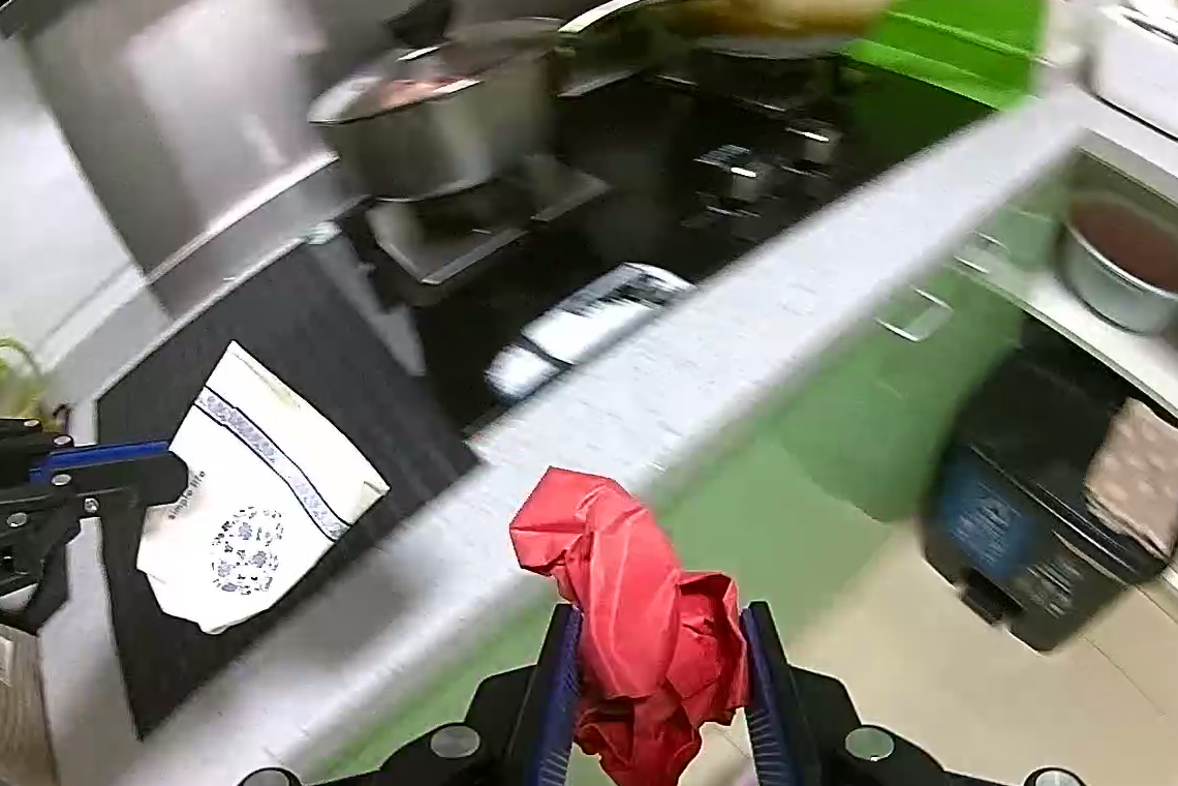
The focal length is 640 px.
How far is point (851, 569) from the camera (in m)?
1.030
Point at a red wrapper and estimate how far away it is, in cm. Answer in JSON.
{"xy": [664, 658], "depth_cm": 11.7}
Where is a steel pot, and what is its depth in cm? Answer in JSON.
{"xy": [446, 112], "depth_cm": 38.2}
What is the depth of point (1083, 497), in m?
0.749
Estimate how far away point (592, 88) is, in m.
0.716
